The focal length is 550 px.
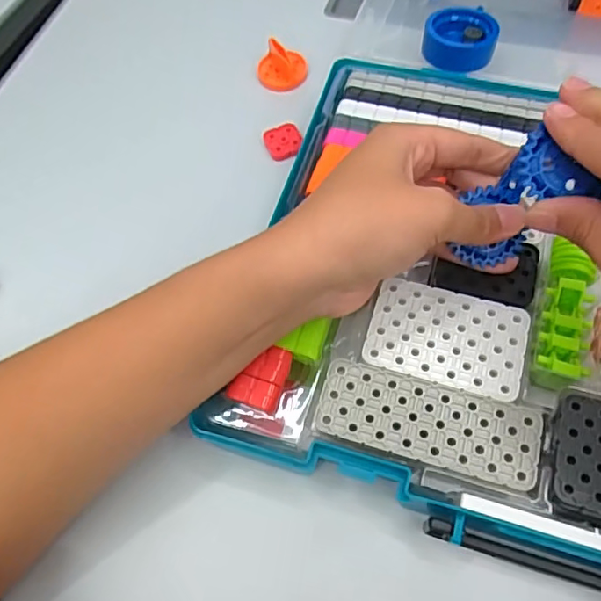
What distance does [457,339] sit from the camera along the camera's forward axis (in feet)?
0.901

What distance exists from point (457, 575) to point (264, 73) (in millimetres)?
346

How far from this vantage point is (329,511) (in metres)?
0.278

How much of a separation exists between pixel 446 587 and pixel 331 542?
0.057m

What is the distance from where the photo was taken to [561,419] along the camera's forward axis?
0.253 metres

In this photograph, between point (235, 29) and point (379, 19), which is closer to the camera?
point (379, 19)

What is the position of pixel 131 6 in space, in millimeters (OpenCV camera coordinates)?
(-143, -248, 466)

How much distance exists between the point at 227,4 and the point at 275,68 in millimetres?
141

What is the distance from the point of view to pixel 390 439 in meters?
0.255

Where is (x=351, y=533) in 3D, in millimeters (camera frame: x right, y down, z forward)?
(25, 116, 274)

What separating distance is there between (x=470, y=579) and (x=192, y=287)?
18.8cm

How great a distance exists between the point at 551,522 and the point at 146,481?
19.5 centimetres

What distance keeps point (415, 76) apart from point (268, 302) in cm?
20.7

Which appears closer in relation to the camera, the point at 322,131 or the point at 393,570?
the point at 393,570

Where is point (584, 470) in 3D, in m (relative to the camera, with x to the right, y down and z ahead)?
(0.125, 0.075, 0.242)

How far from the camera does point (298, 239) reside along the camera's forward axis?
22.6cm

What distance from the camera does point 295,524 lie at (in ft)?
0.910

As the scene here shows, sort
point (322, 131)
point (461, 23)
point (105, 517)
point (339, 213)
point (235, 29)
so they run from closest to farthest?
point (339, 213) → point (105, 517) → point (322, 131) → point (461, 23) → point (235, 29)

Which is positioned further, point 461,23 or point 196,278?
point 461,23

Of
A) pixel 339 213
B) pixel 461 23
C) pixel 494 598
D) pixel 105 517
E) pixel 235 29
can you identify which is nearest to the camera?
pixel 339 213

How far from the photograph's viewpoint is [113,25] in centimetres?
46.6

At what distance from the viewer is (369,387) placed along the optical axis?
26.6 cm

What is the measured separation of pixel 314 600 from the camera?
10.46 inches
